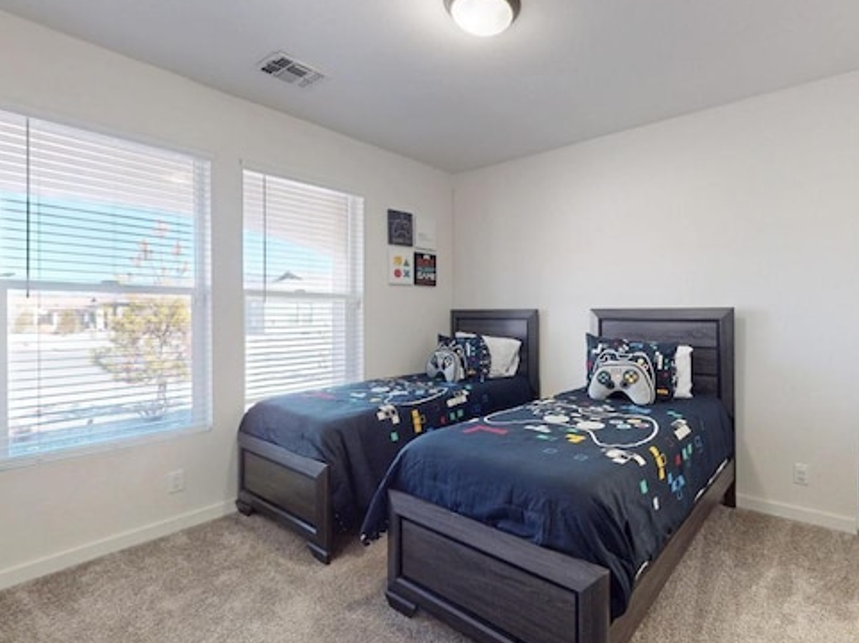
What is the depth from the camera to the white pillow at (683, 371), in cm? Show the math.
Edges: (684, 345), (683, 398)
True span parallel to the image plane ≈ 31.8 cm
Span in pixels = √((684 − 683)² + (398 − 345)²) = 53 px
Focal length ≈ 470 px
Distance from the camera = focal length × true span ÷ span in pixels = 470 × 31.8 ÷ 53 = 282.0 cm
